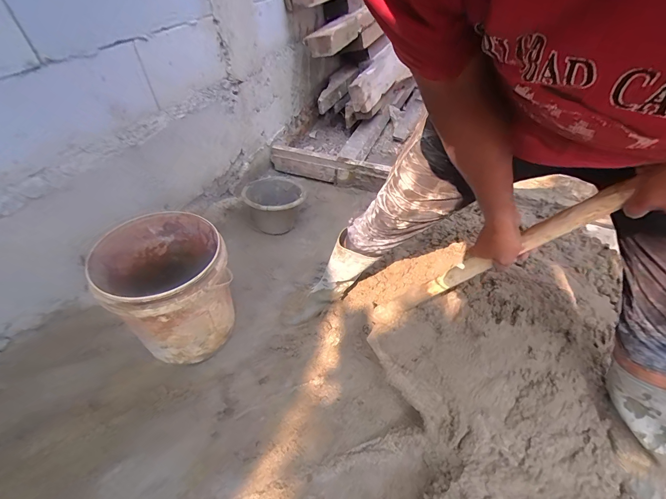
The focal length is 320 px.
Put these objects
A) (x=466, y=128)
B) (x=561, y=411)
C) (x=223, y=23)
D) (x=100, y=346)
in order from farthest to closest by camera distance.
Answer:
(x=223, y=23)
(x=100, y=346)
(x=561, y=411)
(x=466, y=128)

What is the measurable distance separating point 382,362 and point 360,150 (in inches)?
45.73

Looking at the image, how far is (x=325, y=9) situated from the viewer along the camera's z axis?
174.7cm

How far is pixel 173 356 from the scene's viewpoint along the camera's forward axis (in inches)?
35.03

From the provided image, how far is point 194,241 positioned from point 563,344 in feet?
3.333

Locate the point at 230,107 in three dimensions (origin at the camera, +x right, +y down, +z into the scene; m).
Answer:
(-0.421, -0.583, 1.300)

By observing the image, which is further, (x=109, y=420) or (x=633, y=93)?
(x=109, y=420)

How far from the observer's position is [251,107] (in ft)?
4.610

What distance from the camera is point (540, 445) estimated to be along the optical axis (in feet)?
2.312

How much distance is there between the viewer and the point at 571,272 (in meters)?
0.952

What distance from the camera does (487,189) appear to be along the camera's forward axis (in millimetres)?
481

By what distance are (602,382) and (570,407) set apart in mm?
125

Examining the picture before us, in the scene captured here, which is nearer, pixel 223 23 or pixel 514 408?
pixel 514 408

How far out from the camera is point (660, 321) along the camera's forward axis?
1.725 feet

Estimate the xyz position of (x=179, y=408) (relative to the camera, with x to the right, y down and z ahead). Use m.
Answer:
(-0.413, 0.427, 0.853)

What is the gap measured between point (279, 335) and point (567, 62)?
37.26 inches

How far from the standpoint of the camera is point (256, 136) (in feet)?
4.846

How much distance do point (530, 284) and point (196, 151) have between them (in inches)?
47.13

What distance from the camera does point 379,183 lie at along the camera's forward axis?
1.507 m

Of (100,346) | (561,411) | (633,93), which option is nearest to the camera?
(633,93)

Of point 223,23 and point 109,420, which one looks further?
point 223,23

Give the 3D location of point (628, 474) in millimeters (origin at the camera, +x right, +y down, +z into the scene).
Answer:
(627, 477, 672)

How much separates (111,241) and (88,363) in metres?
0.392
